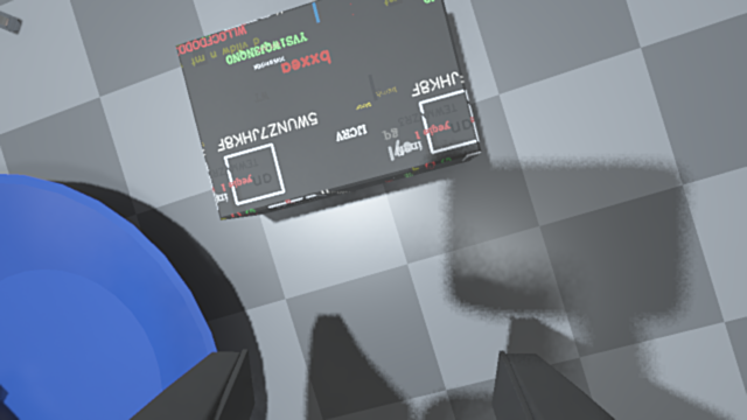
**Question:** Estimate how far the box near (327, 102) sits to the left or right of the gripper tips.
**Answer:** 0.5 in left

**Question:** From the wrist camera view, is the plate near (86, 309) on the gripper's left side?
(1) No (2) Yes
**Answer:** (2) Yes

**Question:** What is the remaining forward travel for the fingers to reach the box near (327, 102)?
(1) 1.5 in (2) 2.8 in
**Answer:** (1) 1.5 in

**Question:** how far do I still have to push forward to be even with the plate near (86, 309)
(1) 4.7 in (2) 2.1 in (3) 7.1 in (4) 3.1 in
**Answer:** (2) 2.1 in

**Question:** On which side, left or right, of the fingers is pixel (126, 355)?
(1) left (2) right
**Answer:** (1) left

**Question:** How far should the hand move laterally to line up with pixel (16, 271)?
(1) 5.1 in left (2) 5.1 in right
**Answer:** (1) 5.1 in left

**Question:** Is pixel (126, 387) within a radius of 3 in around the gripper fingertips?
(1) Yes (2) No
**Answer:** (2) No

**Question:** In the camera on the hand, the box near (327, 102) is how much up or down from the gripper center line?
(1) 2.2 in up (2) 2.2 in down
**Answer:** (1) 2.2 in up

